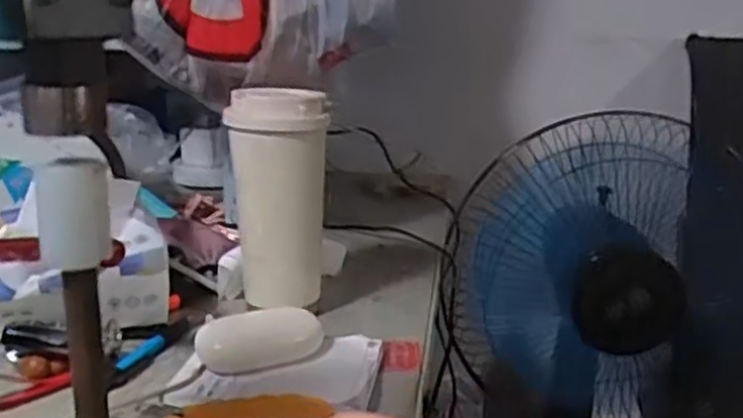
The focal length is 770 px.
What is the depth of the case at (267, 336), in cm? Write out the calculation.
Edges: (195, 352), (322, 326)
Real size ~ 9.8 cm
Size in pixels = sqrt((322 - 195)**2 + (352 - 326)**2) = 130 px
Depth = focal length * real size / size in pixels = 770 * 9.8 / 130 = 58.0 cm
